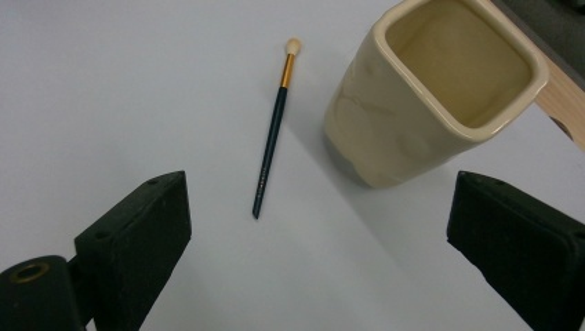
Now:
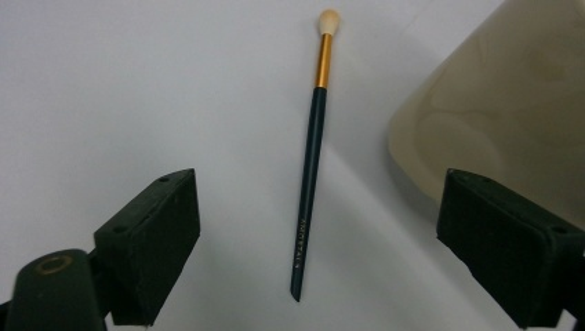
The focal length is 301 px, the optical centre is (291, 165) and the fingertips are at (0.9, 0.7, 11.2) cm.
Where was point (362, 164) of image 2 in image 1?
[307, 138]
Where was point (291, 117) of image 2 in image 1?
[262, 105]
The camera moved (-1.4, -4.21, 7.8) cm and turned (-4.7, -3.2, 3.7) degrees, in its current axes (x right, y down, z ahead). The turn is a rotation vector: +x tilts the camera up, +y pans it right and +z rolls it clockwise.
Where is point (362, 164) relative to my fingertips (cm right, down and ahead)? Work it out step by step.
Same point in image 1: (307, 138)
Lens distortion: small
With the camera's turn undone = (307, 138) rotated by (4.7, 3.2, -3.7) degrees = (322, 111)
Shift in y = 111 − 164 = -53 px
Pixels from centre = 111 − 165 = -54 px
Depth = (focal length × move down − pixels from centre × move ahead) ÷ shift = (301 × (-4.21) − (-54) × 7.8) ÷ (-53) = (-1267.21 − (-421.2)) ÷ (-53) = -846.01 ÷ (-53) = 16.0 cm
Right of the camera = (x − centre x) × depth ÷ focal length = (362 − 291) × 16.0 ÷ 301 = 3.8 cm
Down from the camera = (y − centre y) × depth ÷ focal length = (164 − 165) × 16.0 ÷ 301 = -0.1 cm
From the fingertips = (right, down, depth) − fingertips = (3.8, -0.1, 16.0) − (0.9, 0.7, 11.2) = (2.9, -0.8, 4.8) cm
Would the fingertips close on that exact spot? no
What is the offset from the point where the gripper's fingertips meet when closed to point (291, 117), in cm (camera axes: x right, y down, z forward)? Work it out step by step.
Same point in image 1: (262, 105)
Lens distortion: small
With the camera's turn undone = (262, 105) rotated by (4.7, 3.2, -3.7) degrees = (274, 81)
Shift in y = 81 − 117 = -36 px
Pixels from centre = 81 − 165 = -84 px
Depth = (focal length × move down − pixels from centre × move ahead) ÷ shift = (301 × (-4.21) − (-84) × 7.8) ÷ (-36) = (-1267.21 − (-655.2)) ÷ (-36) = -612.01 ÷ (-36) = 17.0 cm
Right of the camera = (x − centre x) × depth ÷ focal length = (291 − 291) × 17.0 ÷ 301 = 0.0 cm
Down from the camera = (y − centre y) × depth ÷ focal length = (117 − 165) × 17.0 ÷ 301 = -2.7 cm
From the fingertips = (right, down, depth) − fingertips = (0.0, -2.7, 17.0) − (0.9, 0.7, 11.2) = (-0.9, -3.4, 5.8) cm
Would the fingertips close on that exact spot? no
